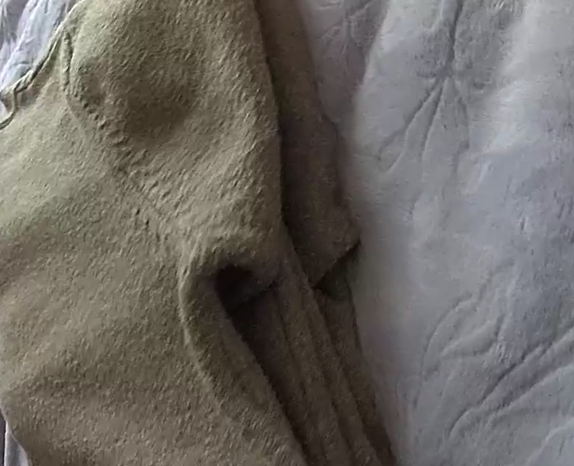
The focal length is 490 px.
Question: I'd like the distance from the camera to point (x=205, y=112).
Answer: 174 mm from the camera.

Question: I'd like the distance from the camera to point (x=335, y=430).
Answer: 137 mm from the camera.

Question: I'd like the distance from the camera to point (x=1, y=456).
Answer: 295 mm from the camera.

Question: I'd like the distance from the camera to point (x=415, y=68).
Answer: 150 mm from the camera.

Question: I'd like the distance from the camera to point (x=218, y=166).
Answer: 160 mm from the camera.

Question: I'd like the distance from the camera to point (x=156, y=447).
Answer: 159 mm from the camera.

